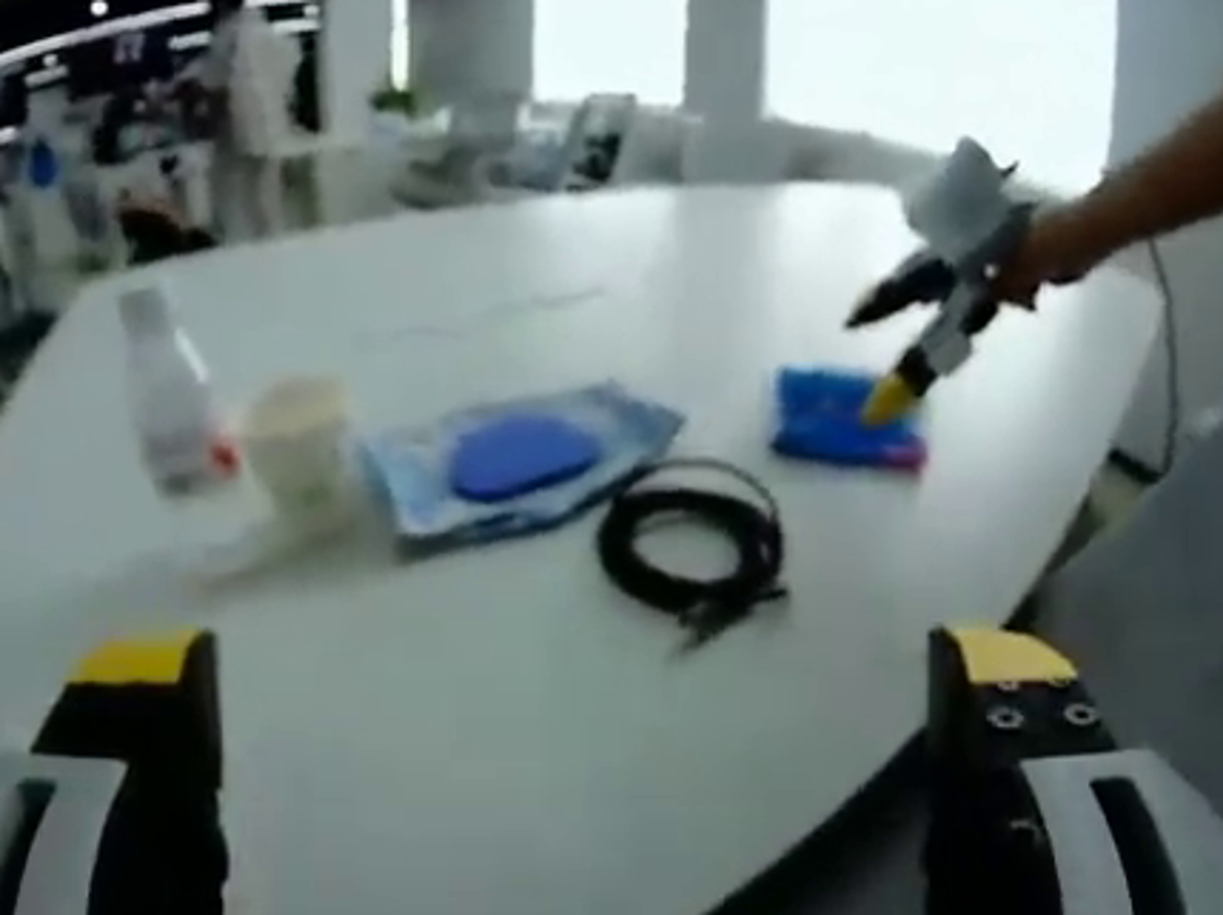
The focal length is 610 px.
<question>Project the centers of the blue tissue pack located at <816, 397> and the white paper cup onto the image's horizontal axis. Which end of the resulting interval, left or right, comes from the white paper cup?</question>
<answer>Left.</answer>
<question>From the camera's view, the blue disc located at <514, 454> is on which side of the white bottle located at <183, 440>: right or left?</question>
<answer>Right.</answer>
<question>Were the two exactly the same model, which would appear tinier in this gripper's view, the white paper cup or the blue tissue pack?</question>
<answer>The blue tissue pack.</answer>
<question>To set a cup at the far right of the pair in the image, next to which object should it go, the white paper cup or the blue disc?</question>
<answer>The blue disc.</answer>
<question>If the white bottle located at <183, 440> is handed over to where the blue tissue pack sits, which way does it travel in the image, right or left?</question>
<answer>Right.</answer>
